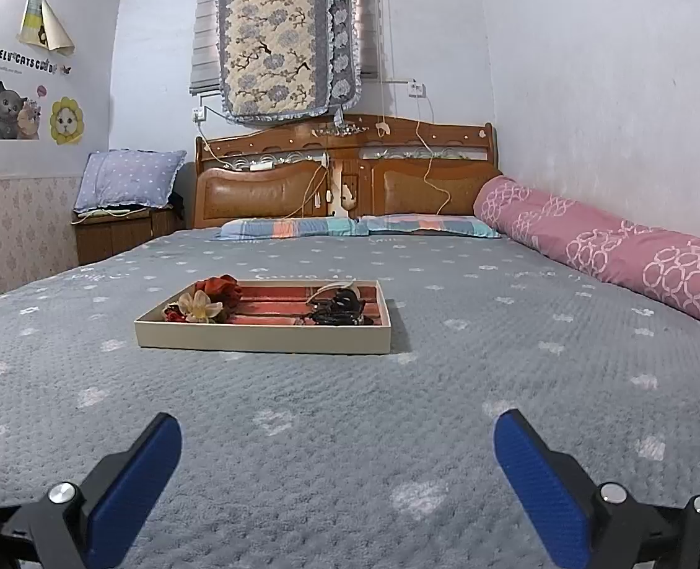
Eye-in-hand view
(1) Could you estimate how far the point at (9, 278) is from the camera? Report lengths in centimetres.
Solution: 132.4 cm
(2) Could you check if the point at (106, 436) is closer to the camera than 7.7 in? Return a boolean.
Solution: false
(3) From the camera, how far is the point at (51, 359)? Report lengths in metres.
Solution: 0.382 m
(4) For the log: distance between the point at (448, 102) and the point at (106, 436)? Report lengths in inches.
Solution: 92.0 in
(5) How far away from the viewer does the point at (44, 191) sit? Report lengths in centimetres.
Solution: 155.9 cm
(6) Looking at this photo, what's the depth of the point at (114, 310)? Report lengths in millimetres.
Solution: 604 mm
